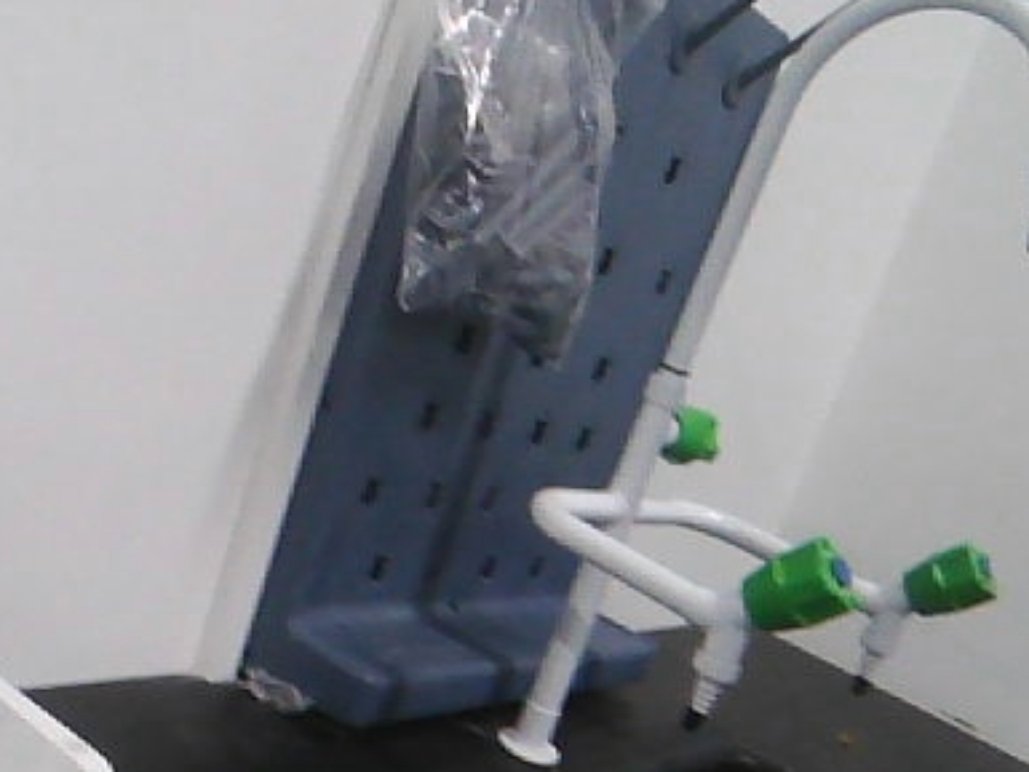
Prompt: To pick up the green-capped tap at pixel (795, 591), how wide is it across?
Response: About 0.038m.

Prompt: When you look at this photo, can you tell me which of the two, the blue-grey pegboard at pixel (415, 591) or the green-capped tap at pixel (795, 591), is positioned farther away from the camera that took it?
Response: The blue-grey pegboard.

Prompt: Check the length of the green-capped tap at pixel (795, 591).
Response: About 0.055m.

